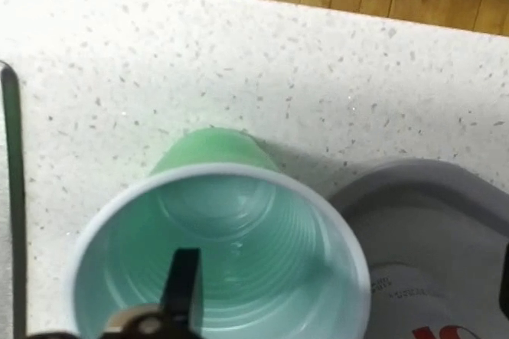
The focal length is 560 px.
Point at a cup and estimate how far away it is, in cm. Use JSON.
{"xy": [216, 204], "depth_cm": 27.8}
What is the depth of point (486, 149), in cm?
27.7
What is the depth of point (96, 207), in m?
0.278
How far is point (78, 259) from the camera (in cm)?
16.5
